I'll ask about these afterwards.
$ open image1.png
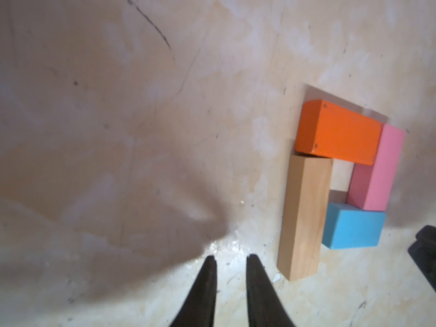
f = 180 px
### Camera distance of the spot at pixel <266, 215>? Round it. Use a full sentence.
The camera sees the spot at pixel <266, 215> at a depth of 0.12 m.

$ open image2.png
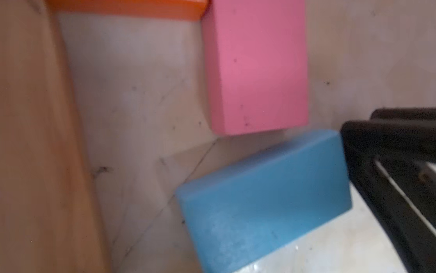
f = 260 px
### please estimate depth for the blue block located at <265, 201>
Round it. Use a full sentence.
From the viewpoint of this photo, the blue block located at <265, 201> is 0.08 m away.

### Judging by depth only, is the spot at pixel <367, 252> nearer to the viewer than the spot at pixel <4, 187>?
no

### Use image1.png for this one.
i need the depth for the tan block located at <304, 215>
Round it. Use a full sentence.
The tan block located at <304, 215> appears at a camera distance of 0.11 m.

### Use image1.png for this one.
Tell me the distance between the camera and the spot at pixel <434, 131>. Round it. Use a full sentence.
Along the camera's viewing axis, the spot at pixel <434, 131> is 0.17 m out.

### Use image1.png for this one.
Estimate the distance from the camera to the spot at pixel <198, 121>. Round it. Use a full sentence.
Looking through the camera, the spot at pixel <198, 121> is about 0.09 m away.

